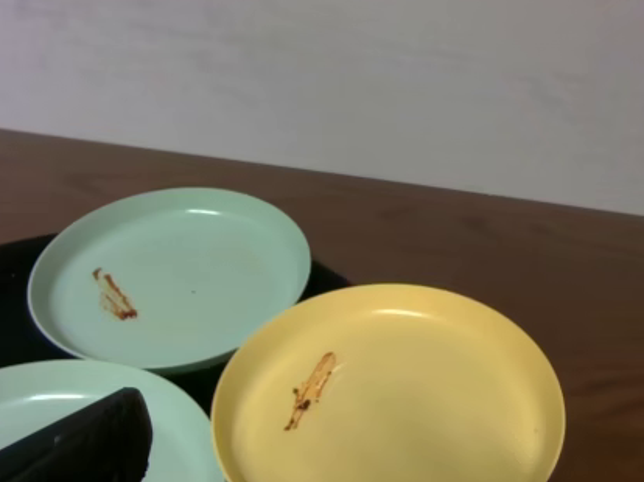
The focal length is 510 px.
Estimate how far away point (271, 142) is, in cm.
59.0
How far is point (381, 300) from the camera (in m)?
0.343
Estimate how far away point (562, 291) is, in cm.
44.7
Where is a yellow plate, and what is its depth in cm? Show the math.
Position in the image: (419, 453)
Edges: (213, 408), (563, 408)
Size in the image = 563 - 213 = 350 px
Physical size ~ 18.2 cm
Depth = focal length * physical size / size in the image = 510 * 18.2 / 350 = 26.5 cm
